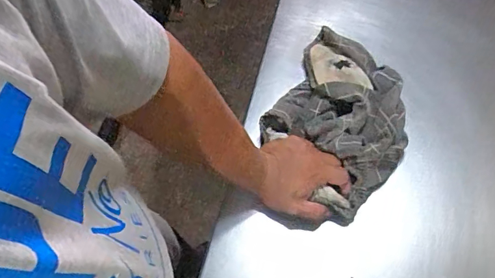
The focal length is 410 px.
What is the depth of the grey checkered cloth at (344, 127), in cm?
59.5
